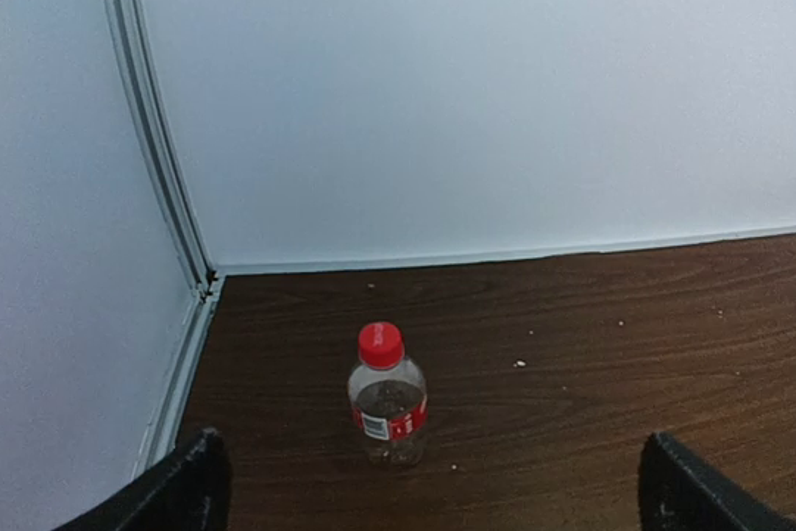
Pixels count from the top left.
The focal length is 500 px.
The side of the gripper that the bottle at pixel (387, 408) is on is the left.
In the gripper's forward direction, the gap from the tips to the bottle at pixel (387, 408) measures 0.19 m.
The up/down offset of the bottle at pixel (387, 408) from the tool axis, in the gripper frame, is 0.19 m down.
